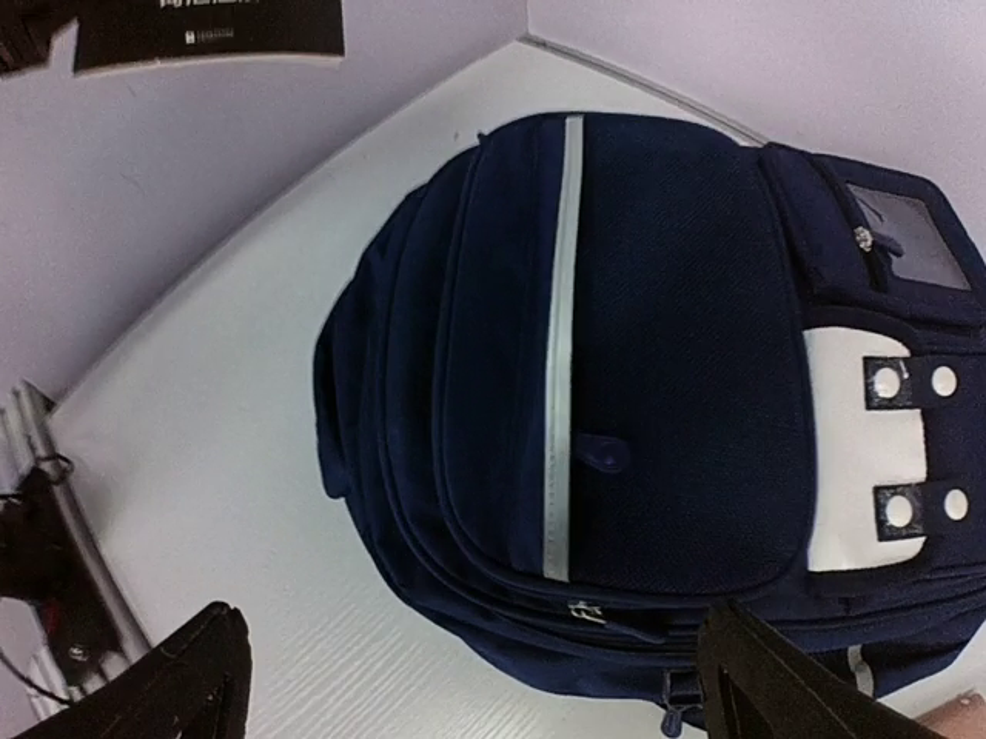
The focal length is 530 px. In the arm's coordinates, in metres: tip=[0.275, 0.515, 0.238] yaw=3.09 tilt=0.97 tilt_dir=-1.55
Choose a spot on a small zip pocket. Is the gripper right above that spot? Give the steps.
Small zip pocket: at (878, 239)
Where the gripper would land: (521, 637)
Error right in the picture: about 0.210 m
Error up in the picture: about 0.172 m
Picture right, in the arm's axes = (cos(yaw), sin(yaw)) = (cos(3.09), sin(3.09)) = (-0.999, 0.052)
Picture up, in the arm's axes = (-sin(yaw), cos(yaw)) = (-0.052, -0.999)
Move = error right * picture right + error up * picture up = 0.210 * (-0.999, 0.052) + 0.172 * (-0.052, -0.999) = (-0.219, -0.161) m
New position = tip + move = (0.275, 0.515) + (-0.219, -0.161) = (0.056, 0.354) m
Distance to move = sqrt((-0.219)^2 + (-0.161)^2) = 0.272 m
Lined up (within 0.02 m)? 0.272 >= 0.02, so no
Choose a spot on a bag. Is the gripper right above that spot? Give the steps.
Bag: at (652, 368)
Where the gripper would land: (521, 637)
Error right in the picture: about 0.057 m
Error up in the picture: about 0.097 m
Picture right, in the arm's axes = (cos(yaw), sin(yaw)) = (cos(3.09), sin(3.09)) = (-0.999, 0.052)
Picture up, in the arm's axes = (-sin(yaw), cos(yaw)) = (-0.052, -0.999)
Move = error right * picture right + error up * picture up = 0.057 * (-0.999, 0.052) + 0.097 * (-0.052, -0.999) = (-0.062, -0.094) m
New position = tip + move = (0.275, 0.515) + (-0.062, -0.094) = (0.213, 0.421) m
Distance to move = sqrt((-0.062)^2 + (-0.094)^2) = 0.113 m
Lined up (within 0.02 m)? 0.113 >= 0.02, so no
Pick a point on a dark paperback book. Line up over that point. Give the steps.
Dark paperback book: at (125, 34)
Where the gripper would land: (521, 637)
Error right in the picture: about -0.136 m
Error up in the picture: about 0.187 m
Picture right, in the arm's axes = (cos(yaw), sin(yaw)) = (cos(3.09), sin(3.09)) = (-0.999, 0.052)
Picture up, in the arm's axes = (-sin(yaw), cos(yaw)) = (-0.052, -0.999)
Move = error right * picture right + error up * picture up = -0.136 * (-0.999, 0.052) + 0.187 * (-0.052, -0.999) = (0.126, -0.194) m
New position = tip + move = (0.275, 0.515) + (0.126, -0.194) = (0.401, 0.321) m
Distance to move = sqrt(0.126^2 + (-0.194)^2) = 0.231 m
Lined up before the move (within 0.02 m)? 0.231 >= 0.02, so no
